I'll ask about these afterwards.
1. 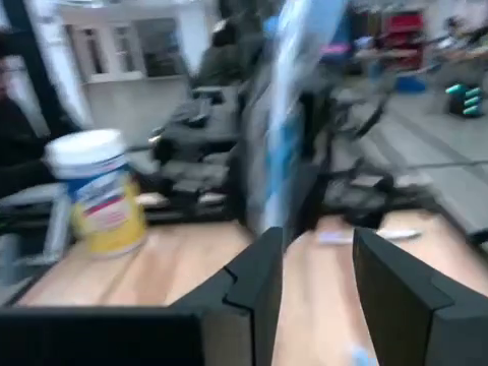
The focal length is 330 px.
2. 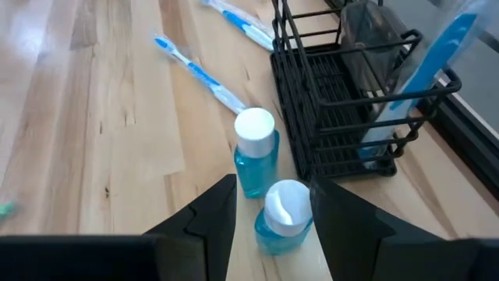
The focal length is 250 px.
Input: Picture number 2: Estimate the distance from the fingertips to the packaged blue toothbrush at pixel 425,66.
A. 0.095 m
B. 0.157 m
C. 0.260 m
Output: A. 0.095 m
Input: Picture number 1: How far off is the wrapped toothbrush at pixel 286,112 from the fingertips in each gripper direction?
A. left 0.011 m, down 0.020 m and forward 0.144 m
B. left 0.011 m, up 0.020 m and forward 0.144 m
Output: B. left 0.011 m, up 0.020 m and forward 0.144 m
